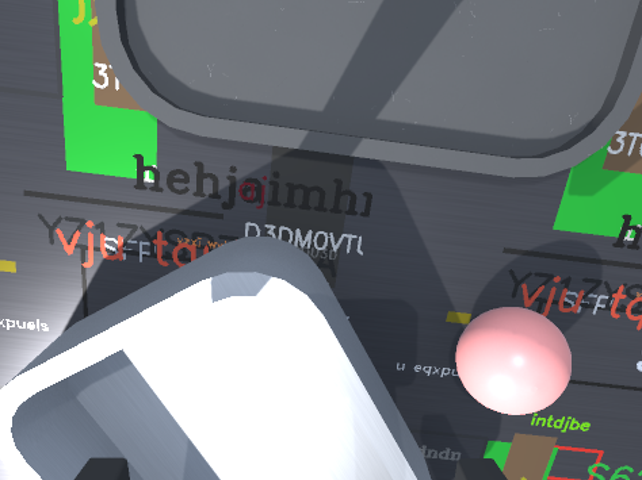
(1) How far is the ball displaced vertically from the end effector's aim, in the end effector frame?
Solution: 0.008 m up
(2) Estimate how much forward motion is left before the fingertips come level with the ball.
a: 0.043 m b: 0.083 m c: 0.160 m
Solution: a
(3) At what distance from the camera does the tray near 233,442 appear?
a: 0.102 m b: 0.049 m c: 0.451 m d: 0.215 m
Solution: d
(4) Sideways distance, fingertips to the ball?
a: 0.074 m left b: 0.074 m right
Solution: b
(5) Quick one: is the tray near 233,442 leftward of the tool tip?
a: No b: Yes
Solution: b
